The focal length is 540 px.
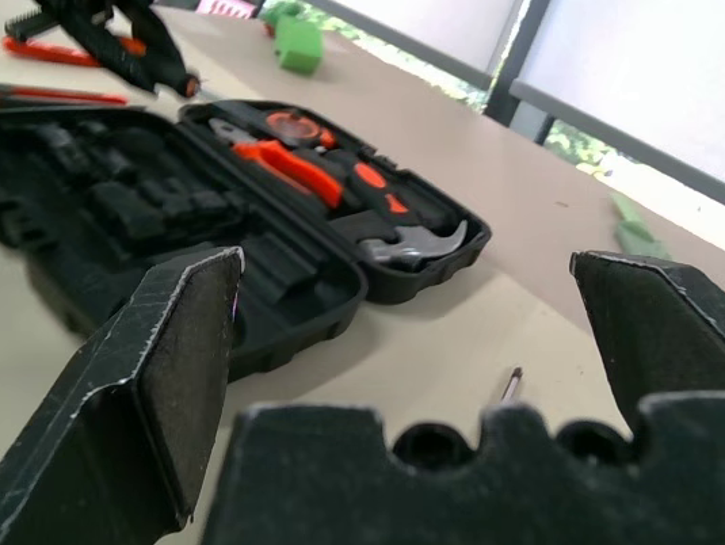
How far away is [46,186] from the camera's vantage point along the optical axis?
31.2 cm

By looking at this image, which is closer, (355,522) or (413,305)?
(355,522)

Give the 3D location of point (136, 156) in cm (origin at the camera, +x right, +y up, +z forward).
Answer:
(-15.3, 7.9, 35.9)

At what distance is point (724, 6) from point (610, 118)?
20.3 cm

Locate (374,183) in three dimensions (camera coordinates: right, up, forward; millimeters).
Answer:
(9, 68, 405)

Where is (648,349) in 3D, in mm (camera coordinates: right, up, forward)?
(42, -11, 77)

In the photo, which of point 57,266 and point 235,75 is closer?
point 57,266

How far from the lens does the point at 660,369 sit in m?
0.07

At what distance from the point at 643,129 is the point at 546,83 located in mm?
177

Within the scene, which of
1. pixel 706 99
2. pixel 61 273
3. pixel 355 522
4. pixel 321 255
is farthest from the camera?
pixel 706 99

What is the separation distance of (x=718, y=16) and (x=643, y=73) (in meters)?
0.12

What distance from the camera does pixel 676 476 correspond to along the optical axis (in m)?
0.04

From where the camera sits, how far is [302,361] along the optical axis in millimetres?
276

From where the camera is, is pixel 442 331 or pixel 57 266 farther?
pixel 442 331

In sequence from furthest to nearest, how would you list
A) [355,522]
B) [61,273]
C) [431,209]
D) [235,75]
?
[235,75]
[431,209]
[61,273]
[355,522]

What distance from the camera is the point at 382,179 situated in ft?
1.37

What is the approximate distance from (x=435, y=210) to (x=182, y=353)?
0.35 m

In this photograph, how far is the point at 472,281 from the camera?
0.40 meters

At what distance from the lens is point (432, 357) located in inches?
12.26

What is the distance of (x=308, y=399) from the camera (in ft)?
0.85

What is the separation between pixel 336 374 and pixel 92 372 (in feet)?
0.72

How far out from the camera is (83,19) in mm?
321

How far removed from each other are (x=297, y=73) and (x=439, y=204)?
37.5 centimetres
